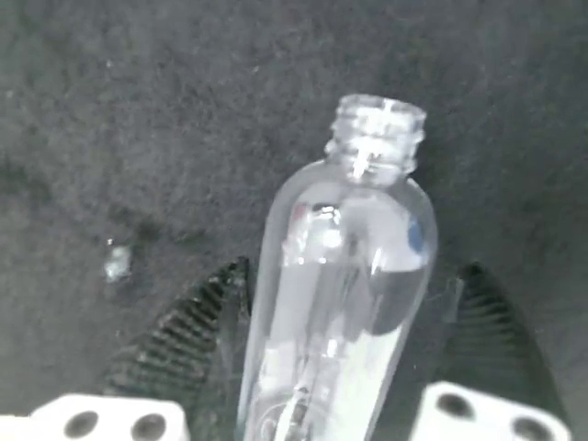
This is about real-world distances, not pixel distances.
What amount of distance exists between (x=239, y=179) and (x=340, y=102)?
0.115 feet

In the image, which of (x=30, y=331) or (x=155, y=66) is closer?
(x=155, y=66)

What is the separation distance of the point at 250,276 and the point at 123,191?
0.044 metres

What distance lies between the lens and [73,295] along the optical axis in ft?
0.446

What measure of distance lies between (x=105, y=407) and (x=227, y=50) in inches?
3.28

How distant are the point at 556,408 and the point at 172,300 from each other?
0.106 m

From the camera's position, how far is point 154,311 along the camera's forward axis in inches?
5.46

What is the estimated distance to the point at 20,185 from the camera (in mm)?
120

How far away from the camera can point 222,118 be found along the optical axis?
11.1 centimetres

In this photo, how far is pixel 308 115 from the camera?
111 mm

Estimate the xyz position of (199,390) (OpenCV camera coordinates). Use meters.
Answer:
(-0.018, 0.036, 0.086)

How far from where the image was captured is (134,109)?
111 mm

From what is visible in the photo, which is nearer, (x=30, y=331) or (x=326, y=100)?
(x=326, y=100)

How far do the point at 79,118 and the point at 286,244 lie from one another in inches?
2.55

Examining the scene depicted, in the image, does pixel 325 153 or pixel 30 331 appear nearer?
pixel 325 153

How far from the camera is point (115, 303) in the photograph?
13.7cm

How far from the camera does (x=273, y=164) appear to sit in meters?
0.116

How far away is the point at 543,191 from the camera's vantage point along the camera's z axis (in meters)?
0.118

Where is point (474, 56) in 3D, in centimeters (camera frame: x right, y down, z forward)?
(4.6, -4.0, 10.4)

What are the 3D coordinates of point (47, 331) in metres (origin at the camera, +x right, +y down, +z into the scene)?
(-0.082, 0.039, 0.143)

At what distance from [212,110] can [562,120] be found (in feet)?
0.303
